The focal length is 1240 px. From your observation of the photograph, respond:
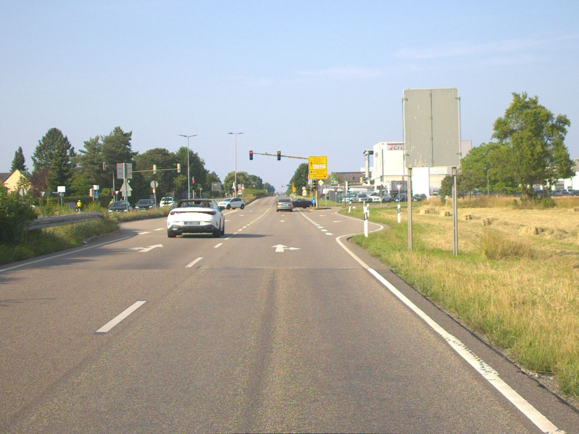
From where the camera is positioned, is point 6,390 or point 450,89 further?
point 450,89

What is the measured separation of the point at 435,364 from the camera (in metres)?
11.1

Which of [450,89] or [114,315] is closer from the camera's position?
[114,315]

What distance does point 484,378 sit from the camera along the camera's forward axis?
10302mm

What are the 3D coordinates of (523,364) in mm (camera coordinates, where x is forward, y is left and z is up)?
(11525, -2180, -1367)

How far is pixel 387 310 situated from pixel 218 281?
220 inches

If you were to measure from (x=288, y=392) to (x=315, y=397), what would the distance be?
25 centimetres

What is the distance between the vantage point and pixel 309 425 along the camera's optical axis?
815cm

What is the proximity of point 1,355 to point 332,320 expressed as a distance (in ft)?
15.2

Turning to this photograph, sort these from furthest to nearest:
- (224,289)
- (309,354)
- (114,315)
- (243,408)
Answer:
(224,289) → (114,315) → (309,354) → (243,408)

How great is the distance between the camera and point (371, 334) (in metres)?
13.5

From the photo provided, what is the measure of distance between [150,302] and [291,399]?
820cm

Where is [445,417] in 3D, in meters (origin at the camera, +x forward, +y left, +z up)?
(8.50, -1.07, -1.37)

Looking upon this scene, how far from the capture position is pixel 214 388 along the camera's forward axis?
9718 millimetres

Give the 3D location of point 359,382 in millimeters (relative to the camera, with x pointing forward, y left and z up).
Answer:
(10100, -566, -1341)

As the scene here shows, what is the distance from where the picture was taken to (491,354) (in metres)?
11.7

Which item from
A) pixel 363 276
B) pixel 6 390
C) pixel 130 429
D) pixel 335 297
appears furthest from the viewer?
pixel 363 276

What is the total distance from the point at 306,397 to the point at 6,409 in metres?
2.21

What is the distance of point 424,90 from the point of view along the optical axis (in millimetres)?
31587

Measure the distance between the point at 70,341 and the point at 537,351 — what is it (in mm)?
4663

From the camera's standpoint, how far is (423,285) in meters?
21.4

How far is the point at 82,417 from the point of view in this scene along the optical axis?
847 cm

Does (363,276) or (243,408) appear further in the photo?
(363,276)
